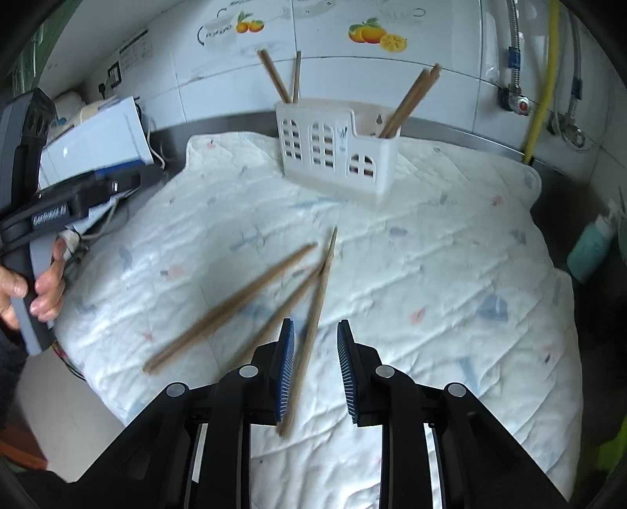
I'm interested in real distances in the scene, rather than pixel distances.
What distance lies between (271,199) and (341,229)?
133mm

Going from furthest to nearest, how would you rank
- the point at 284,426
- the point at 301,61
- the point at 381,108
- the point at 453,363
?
1. the point at 301,61
2. the point at 381,108
3. the point at 453,363
4. the point at 284,426

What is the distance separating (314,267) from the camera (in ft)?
0.884

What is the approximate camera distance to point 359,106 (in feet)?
0.975

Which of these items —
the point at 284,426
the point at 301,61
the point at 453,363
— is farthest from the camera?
the point at 301,61

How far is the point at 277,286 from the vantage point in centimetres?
25.3

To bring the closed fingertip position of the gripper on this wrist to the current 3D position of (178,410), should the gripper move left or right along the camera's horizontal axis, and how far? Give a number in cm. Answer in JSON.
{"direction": "left", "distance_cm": 4.2}

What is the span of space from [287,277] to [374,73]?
37.3cm

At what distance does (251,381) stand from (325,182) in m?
0.338

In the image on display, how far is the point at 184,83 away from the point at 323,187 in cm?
46.3

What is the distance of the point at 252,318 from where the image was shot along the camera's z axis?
22.8 centimetres

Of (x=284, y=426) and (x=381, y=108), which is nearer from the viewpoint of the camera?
(x=284, y=426)

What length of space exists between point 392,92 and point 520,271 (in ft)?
1.159

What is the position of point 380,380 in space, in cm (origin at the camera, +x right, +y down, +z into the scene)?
(2.3, 3.9, 7.3)

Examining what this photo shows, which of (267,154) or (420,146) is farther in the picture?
(267,154)

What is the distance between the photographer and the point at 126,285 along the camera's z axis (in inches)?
10.42

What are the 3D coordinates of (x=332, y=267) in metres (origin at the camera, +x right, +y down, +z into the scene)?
(0.021, 0.001, 0.267)

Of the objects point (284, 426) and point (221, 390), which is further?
point (284, 426)

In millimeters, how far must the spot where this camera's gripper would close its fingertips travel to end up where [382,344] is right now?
100

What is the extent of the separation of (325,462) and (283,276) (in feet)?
0.623

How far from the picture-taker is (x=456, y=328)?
202 mm

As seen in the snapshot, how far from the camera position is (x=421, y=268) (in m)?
0.258

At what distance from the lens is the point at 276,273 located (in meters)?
0.264

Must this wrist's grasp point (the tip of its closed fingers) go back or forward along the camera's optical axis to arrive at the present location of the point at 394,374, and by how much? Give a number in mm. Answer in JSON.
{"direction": "back", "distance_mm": 55}

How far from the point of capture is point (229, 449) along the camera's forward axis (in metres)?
0.045

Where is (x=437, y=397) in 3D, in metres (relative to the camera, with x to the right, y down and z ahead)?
(0.043, 0.046, 0.067)

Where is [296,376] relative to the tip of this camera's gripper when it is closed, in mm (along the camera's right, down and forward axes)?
(-14, 56, 57)
